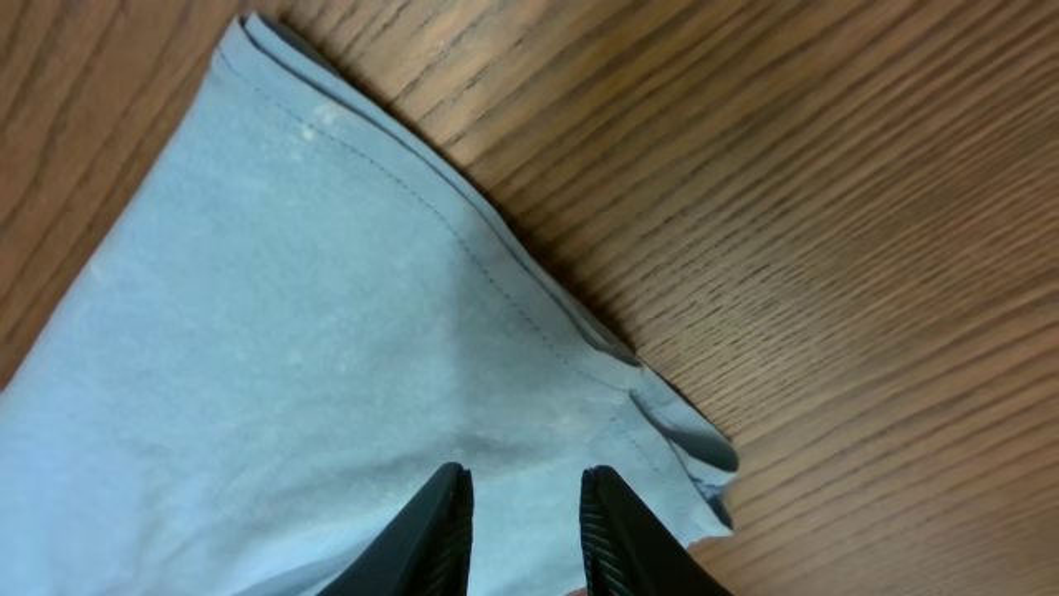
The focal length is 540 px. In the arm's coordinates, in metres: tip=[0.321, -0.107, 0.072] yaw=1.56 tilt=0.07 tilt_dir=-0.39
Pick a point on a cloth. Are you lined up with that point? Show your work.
Cloth: at (315, 338)
Going straight down, the gripper lands at: (532, 288)
Error right in the picture ≈ -0.073 m
Error up in the picture ≈ -0.022 m
Picture right, in the arm's axes = (cos(yaw), sin(yaw)) = (cos(1.56), sin(1.56)) = (0.011, 1.000)
Picture up, in the arm's axes = (-sin(yaw), cos(yaw)) = (-1.000, 0.011)
Move = error right × picture right + error up × picture up = -0.073 × (0.011, 1.000) + (-0.022) × (-1.000, 0.011) = (0.021, -0.073) m
Target = tip + move = (0.321, -0.107) + (0.021, -0.073) = (0.342, -0.180) m
Length of the move = √(0.021² + (-0.073)²) = 0.076 m
Lined up (within 0.02 m)? 0.076 ≥ 0.02, so no
